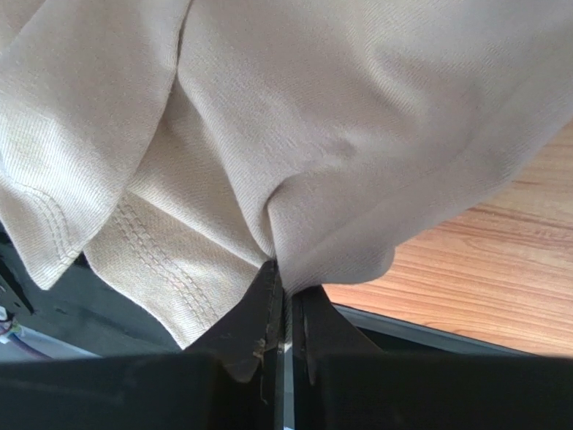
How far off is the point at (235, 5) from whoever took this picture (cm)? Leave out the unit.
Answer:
12.3
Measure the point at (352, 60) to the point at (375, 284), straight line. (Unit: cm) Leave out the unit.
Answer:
10.3
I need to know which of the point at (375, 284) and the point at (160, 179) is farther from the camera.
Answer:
point at (375, 284)
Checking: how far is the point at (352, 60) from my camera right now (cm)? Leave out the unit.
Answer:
12.1
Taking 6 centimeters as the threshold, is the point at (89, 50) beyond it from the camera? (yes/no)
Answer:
Yes
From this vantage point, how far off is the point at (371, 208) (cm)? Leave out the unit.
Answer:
12.7
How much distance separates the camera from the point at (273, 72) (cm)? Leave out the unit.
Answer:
12.5
